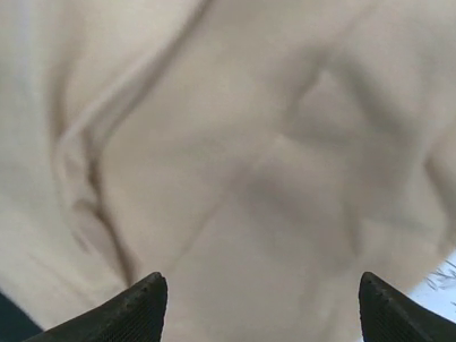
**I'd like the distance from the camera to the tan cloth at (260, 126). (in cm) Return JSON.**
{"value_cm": 19.0}

